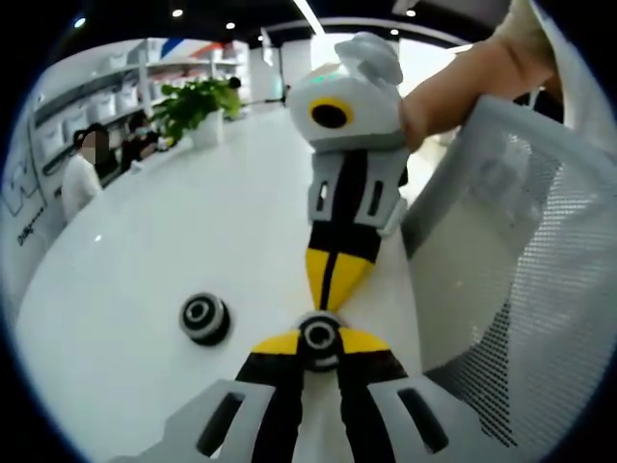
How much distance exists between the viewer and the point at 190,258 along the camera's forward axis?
20.8cm

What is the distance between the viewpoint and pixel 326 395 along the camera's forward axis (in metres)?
0.105

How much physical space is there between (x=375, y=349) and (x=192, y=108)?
794 millimetres

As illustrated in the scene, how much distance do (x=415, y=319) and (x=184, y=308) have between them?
0.617 ft

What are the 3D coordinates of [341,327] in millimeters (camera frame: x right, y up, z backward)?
(18, -59, -125)

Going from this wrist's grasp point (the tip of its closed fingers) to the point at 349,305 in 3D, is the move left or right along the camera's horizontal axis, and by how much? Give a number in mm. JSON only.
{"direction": "right", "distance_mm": 25}

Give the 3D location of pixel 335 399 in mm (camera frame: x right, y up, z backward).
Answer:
(14, -106, -103)

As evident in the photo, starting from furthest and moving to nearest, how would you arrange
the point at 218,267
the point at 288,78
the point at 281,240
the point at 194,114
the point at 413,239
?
the point at 288,78, the point at 194,114, the point at 413,239, the point at 281,240, the point at 218,267

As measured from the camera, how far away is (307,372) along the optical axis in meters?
0.118

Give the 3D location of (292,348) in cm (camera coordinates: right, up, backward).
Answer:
(-1.1, -5.5, -9.0)

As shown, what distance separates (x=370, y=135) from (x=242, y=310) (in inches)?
6.48

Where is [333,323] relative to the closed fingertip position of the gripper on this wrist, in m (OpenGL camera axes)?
(0.009, 0.001, -0.012)

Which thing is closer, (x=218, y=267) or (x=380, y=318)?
(x=380, y=318)

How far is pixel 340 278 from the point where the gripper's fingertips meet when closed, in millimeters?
45

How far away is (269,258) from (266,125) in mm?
833

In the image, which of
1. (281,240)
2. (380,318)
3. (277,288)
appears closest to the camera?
(380,318)

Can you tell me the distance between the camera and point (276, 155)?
0.448 m

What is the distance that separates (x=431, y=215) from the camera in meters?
0.220

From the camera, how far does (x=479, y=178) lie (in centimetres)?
15.7

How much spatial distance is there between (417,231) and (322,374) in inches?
7.97

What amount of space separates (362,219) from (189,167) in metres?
0.554

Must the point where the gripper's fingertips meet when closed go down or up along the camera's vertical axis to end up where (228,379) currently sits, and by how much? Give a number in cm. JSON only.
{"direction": "down", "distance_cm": 4.4}

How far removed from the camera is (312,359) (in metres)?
0.112

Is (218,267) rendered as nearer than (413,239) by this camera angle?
Yes

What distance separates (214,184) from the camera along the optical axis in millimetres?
358

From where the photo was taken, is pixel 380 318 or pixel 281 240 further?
pixel 281 240

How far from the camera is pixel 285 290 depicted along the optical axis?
17.3 cm
